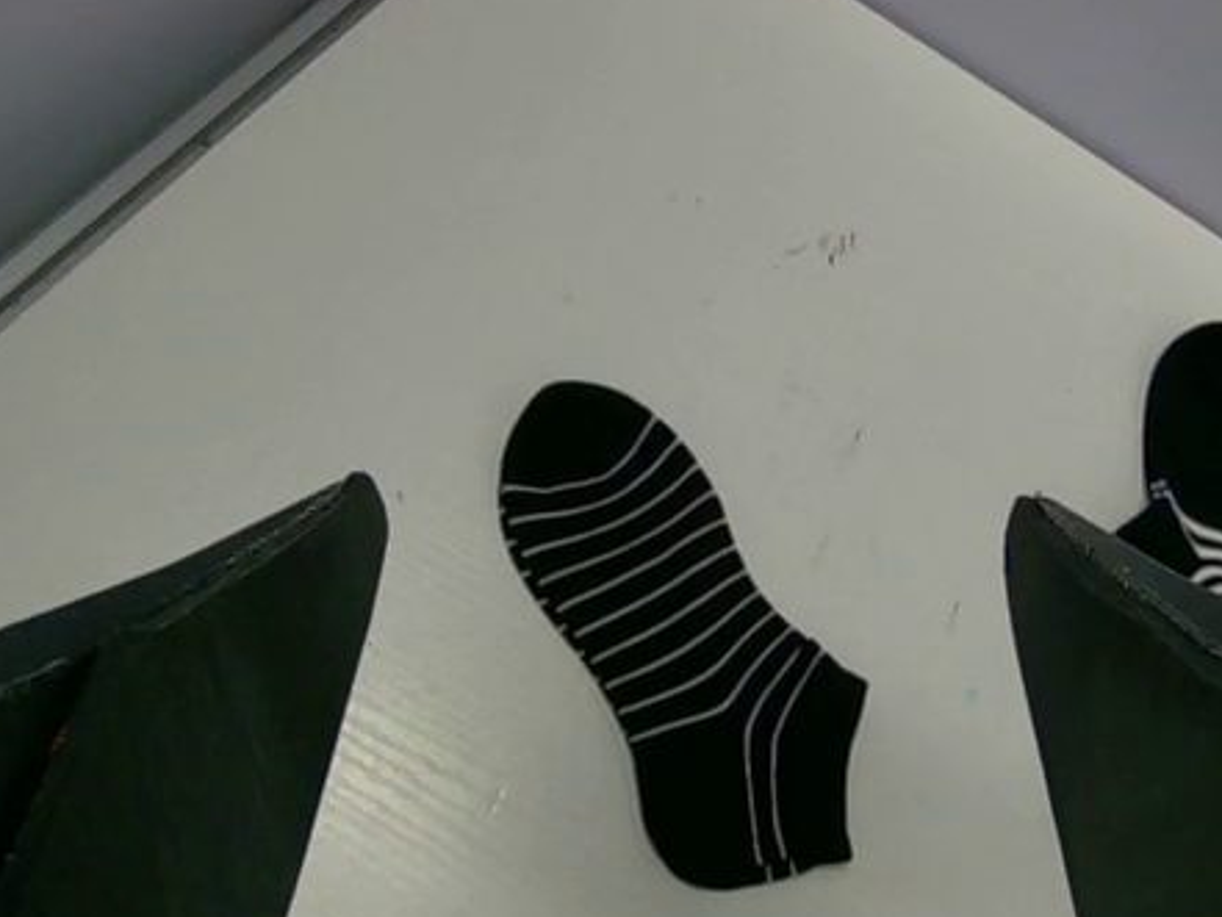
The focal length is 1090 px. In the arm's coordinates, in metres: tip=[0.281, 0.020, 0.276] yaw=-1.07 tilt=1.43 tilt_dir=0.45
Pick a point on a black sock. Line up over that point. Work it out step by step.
Black sock: at (735, 713)
Going straight down, the gripper lands at: (441, 817)
Error right in the picture ≈ 0.101 m
Error up in the picture ≈ 0.044 m
Picture right, in the arm's axes = (cos(yaw), sin(yaw)) = (cos(-1.07), sin(-1.07)) = (0.480, -0.877)
Picture up, in the arm's axes = (-sin(yaw), cos(yaw)) = (0.877, 0.480)
Move = error right · picture right + error up · picture up = 0.101 · (0.480, -0.877) + 0.044 · (0.877, 0.480) = (0.087, -0.067) m
Goal = tip + move = (0.281, 0.020) + (0.087, -0.067) = (0.368, -0.047) m
Distance to move = √(0.087² + (-0.067)²) = 0.110 m
Lined up to begin with (within 0.02 m)? 0.110 ≥ 0.02, so no
